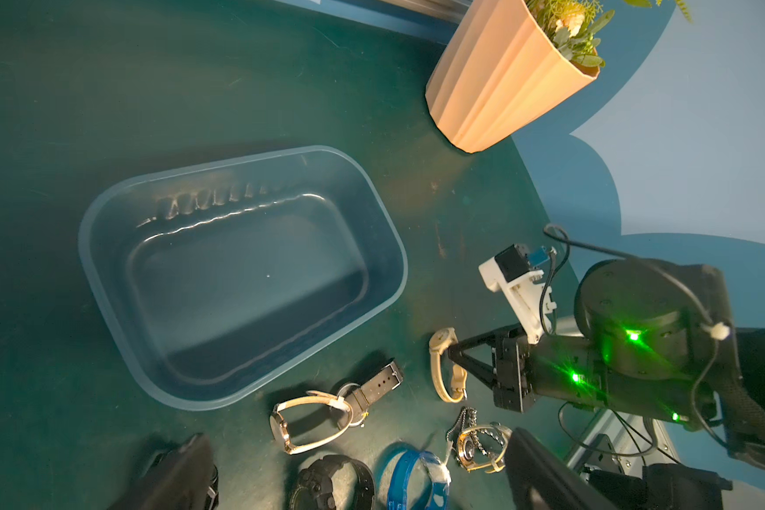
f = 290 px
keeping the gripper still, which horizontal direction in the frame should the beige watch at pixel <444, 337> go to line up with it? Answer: left
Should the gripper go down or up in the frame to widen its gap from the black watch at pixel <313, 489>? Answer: up
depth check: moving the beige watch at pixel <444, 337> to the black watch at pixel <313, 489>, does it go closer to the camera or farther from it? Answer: closer
